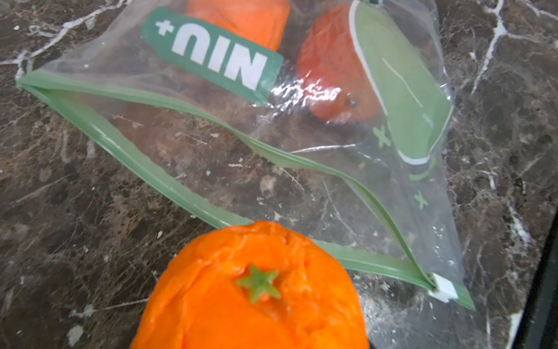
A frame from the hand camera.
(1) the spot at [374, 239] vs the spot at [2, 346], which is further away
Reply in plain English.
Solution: The spot at [374, 239] is farther.
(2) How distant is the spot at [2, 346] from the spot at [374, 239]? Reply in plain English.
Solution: Around 23.4 cm.
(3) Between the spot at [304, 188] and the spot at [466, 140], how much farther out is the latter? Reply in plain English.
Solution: It's 5.4 cm farther away.
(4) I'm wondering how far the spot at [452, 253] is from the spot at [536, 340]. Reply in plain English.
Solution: I get 7.2 cm.
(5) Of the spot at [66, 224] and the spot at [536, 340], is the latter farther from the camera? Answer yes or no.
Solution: yes
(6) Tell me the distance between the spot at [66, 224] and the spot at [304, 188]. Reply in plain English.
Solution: About 16.1 cm apart.
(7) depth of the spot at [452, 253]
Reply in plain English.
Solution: It's about 23.1 cm away.
